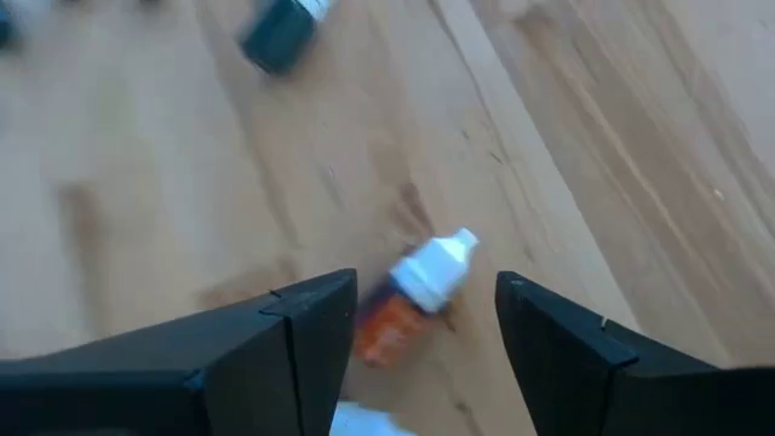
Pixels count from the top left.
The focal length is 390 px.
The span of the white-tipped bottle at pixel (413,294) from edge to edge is 1.7cm.
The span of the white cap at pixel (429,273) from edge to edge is 1.5cm.
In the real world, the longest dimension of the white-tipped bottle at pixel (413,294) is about 5.1cm.
